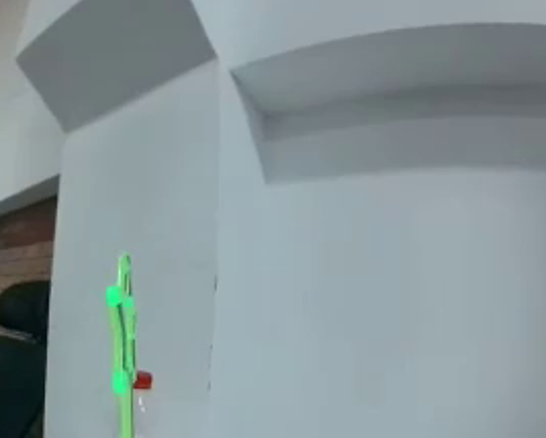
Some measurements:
Tell me the distance from the viewpoint to the spot at pixel (268, 117). 25.0 in, roughly.
Find the distance between the spot at pixel (230, 381) and the camera. Somewhere near 16.1 in.
Tell me the distance between the camera and the spot at pixel (23, 101). Depth: 31.7 in.
